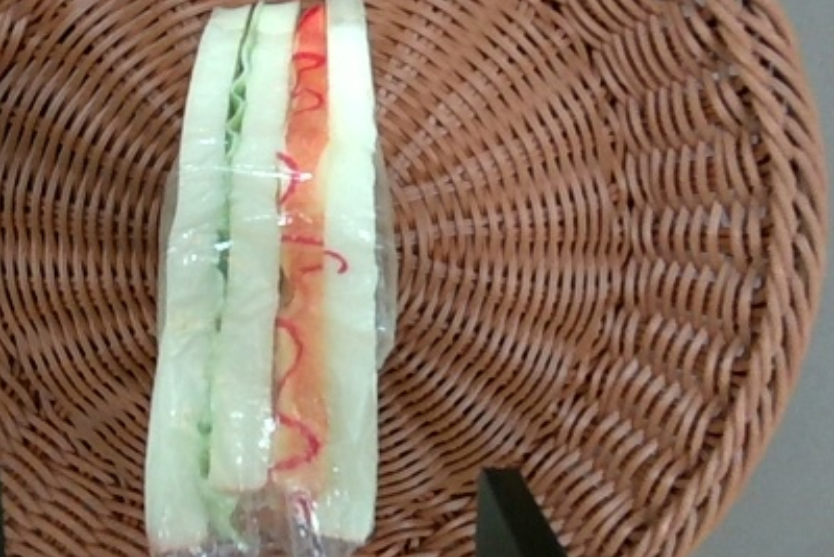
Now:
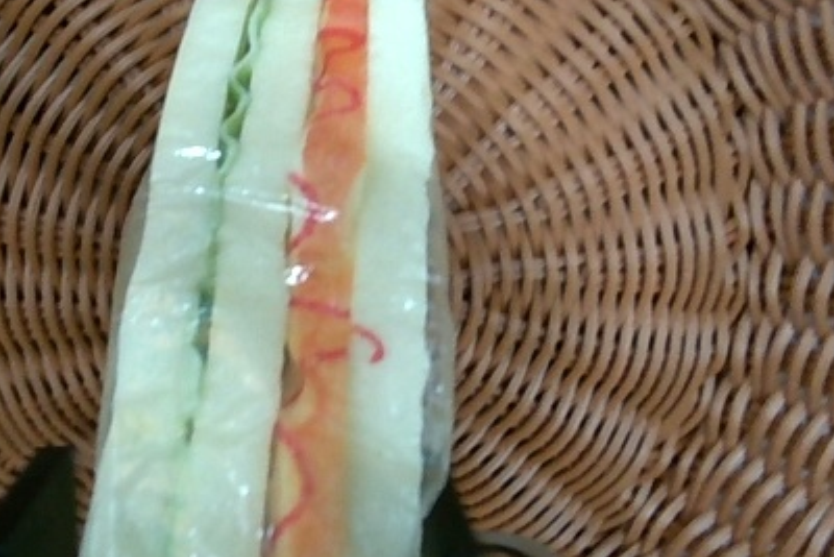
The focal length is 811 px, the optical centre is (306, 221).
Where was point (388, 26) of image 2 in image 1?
[341, 49]
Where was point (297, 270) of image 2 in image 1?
[285, 215]
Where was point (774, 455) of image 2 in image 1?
[657, 361]
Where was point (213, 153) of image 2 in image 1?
[222, 142]
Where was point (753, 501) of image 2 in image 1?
[644, 398]
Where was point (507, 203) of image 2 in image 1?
[440, 177]
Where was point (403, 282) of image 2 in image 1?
[358, 220]
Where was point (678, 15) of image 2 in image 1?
[559, 32]
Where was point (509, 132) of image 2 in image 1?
[438, 124]
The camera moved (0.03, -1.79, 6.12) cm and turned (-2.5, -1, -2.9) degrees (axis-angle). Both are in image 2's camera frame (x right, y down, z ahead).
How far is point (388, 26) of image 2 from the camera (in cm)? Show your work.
Match in image 1: (341, 49)
Lens distortion: small
Without the rotation = (341, 49) rotated by (2.5, 1, 2.9) degrees = (365, 14)
Parallax in x = 365 − 388 = -23 px
Pixels from centre = 365 − 306 = 59 px
Depth = (focal length × move right − pixels from centre × move ahead) ÷ parallax = (811 × 0.03 − 59 × 6.12) ÷ (-23) = (24.33 − 361.08) ÷ (-23) = -336.75 ÷ (-23) = 14.6 cm
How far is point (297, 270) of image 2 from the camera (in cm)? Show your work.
Match in image 1: (285, 215)
Lens distortion: small
Without the rotation = (285, 215) rotated by (2.5, 1, 2.9) degrees = (300, 179)
Parallax in y = 179 − 270 = -91 px
Pixels from centre = 179 − 221 = -42 px
Depth = (focal length × move down − pixels from centre × move ahead) ÷ parallax = (811 × (-1.79) − (-42) × 6.12) ÷ (-91) = (-1451.69 − (-257.04)) ÷ (-91) = -1194.65 ÷ (-91) = 13.1 cm
